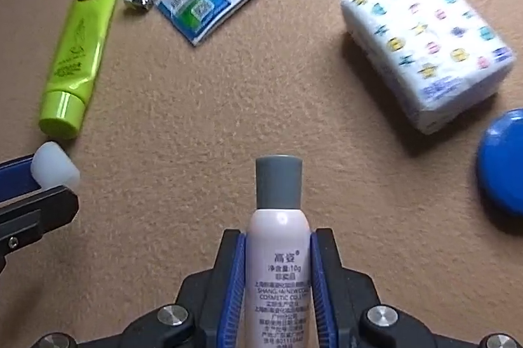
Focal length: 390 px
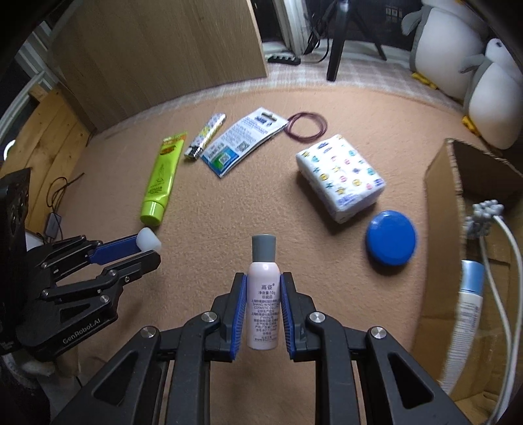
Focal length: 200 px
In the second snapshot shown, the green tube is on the left.
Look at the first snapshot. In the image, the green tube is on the left.
